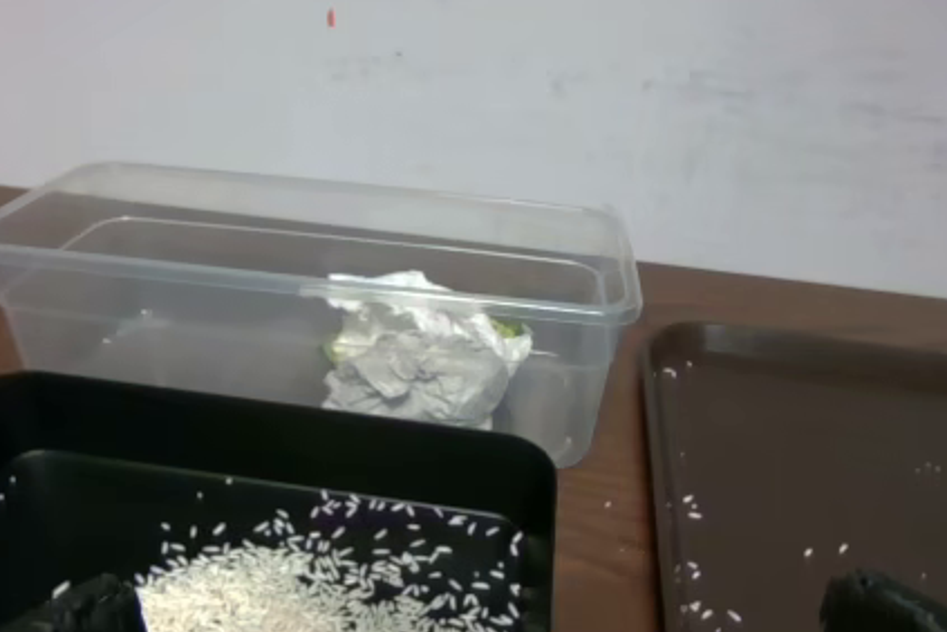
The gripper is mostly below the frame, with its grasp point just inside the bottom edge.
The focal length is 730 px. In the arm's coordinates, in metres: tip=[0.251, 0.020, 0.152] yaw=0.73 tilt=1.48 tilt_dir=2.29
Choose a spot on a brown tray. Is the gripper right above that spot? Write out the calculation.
Brown tray: at (945, 462)
Where the gripper would land: below the image
Gap right in the image ≈ 0.274 m
Gap up in the image ≈ 0.246 m
Image right, in the arm's axes = (cos(yaw), sin(yaw)) = (cos(0.73), sin(0.73)) = (0.745, 0.667)
Image up, in the arm's axes = (-sin(yaw), cos(yaw)) = (-0.667, 0.745)
Move = gap right × image right + gap up × image up = 0.274 × (0.745, 0.667) + 0.246 × (-0.667, 0.745) = (0.040, 0.366) m
New position = tip + move = (0.251, 0.020) + (0.040, 0.366) = (0.291, 0.386) m
Distance to move = √(0.040² + 0.366²) = 0.368 m
Lined up (within 0.02 m)? 0.368 ≥ 0.02, so no
